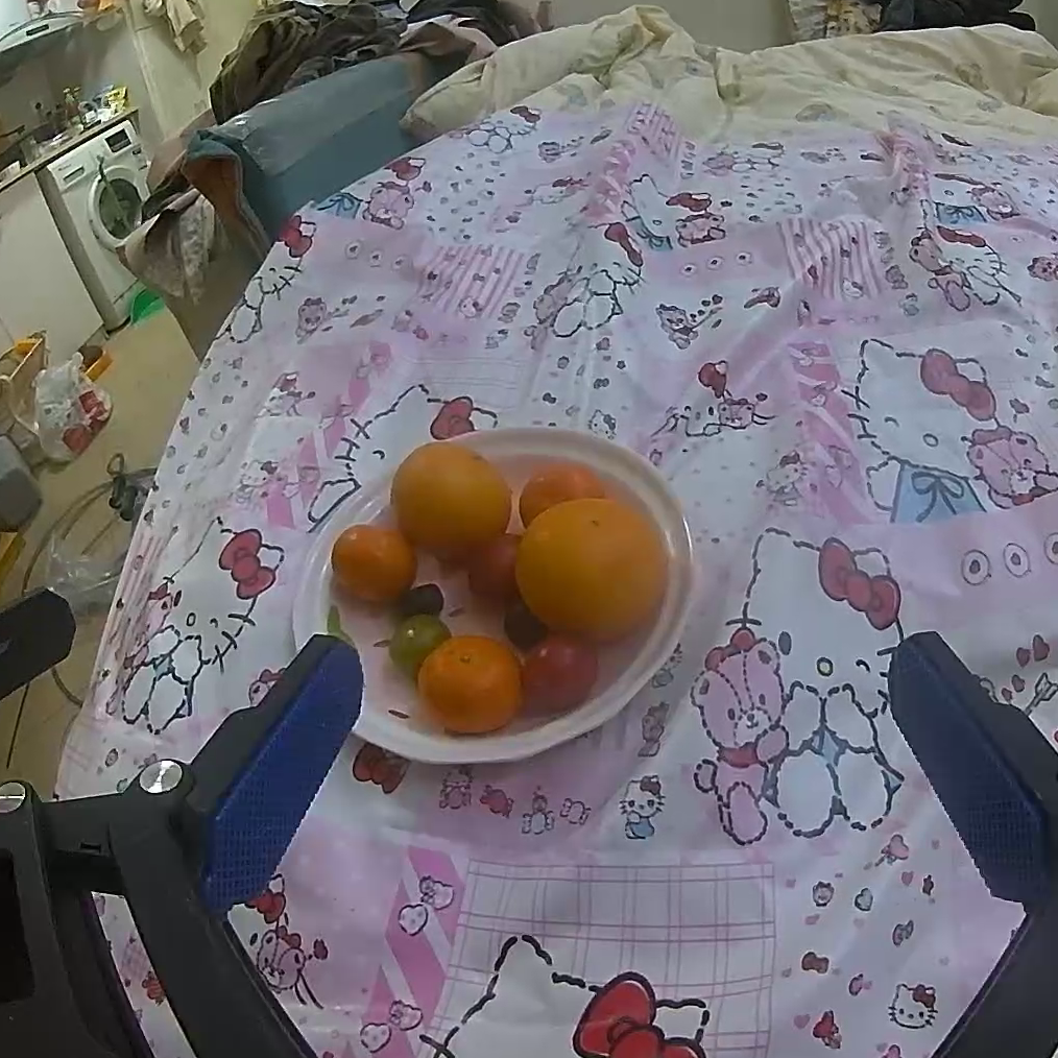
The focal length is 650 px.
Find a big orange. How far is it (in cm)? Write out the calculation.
Position in the image: (588, 561)
Edge pixels: (517, 570), (666, 570)
Size in pixels = 666 - 517 = 149 px
Actual size ≈ 6.3 cm
Distance = focal length * actual size / size in pixels = 650 * 6.3 / 149 = 27.5 cm
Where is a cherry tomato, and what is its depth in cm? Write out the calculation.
Position in the image: (559, 674)
Edge pixels: (522, 675), (597, 675)
Size in pixels = 597 - 522 = 75 px
Actual size ≈ 3.0 cm
Distance = focal length * actual size / size in pixels = 650 * 3.0 / 75 = 26.0 cm
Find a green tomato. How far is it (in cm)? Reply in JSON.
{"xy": [421, 636], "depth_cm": 27.1}
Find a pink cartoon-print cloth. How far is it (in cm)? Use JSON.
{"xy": [1017, 401], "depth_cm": 33.5}
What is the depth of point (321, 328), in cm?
48.6
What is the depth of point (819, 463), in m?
0.315
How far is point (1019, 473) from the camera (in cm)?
29.5
